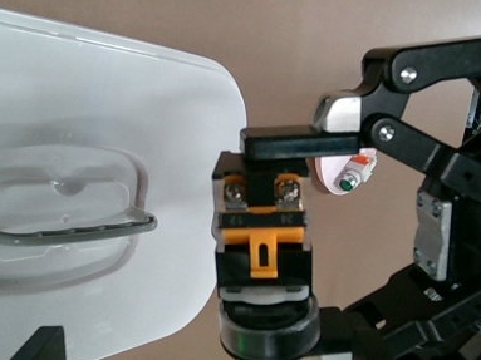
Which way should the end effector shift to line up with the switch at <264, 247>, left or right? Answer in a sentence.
Relative to my fingers, the switch at <264, 247> is on my right.
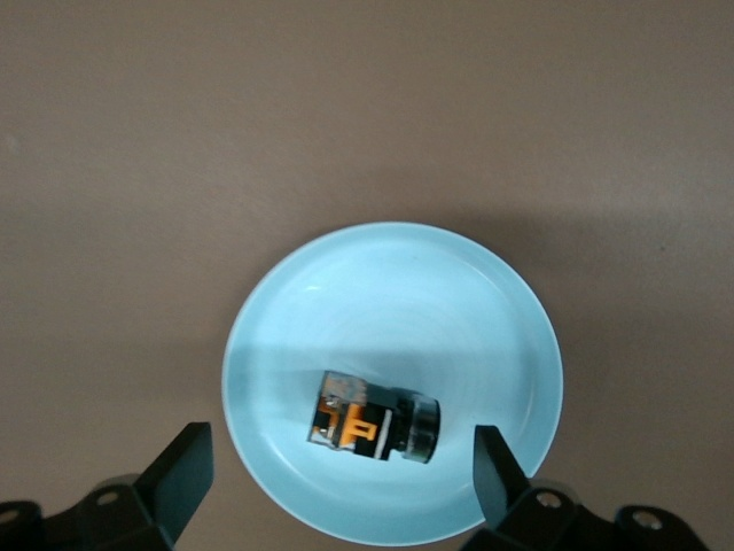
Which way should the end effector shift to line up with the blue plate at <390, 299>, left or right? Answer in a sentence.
Relative to my fingers, the blue plate at <390, 299> is on my right.
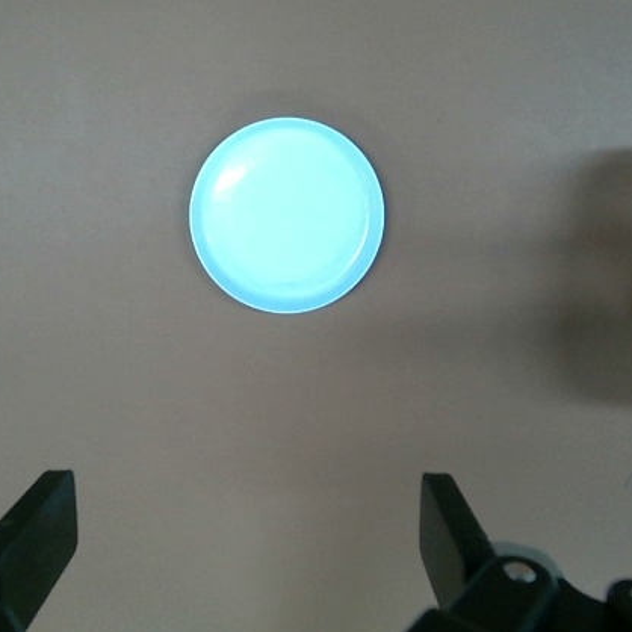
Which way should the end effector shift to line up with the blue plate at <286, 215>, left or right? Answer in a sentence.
Relative to my fingers, the blue plate at <286, 215> is on my right.
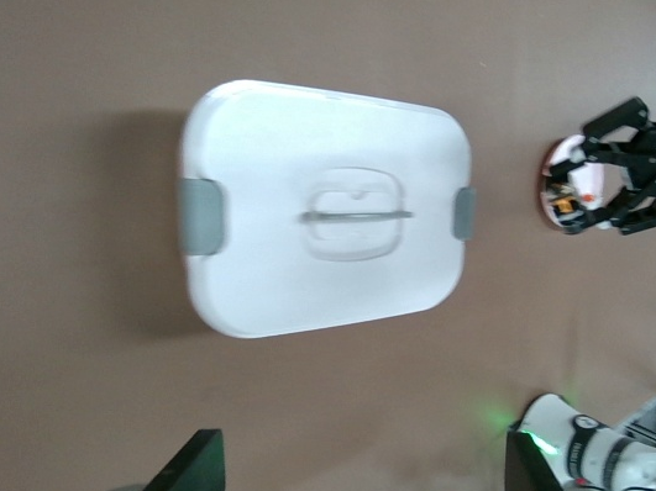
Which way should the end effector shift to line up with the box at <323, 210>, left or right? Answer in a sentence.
Relative to my fingers, the box at <323, 210> is on my left.
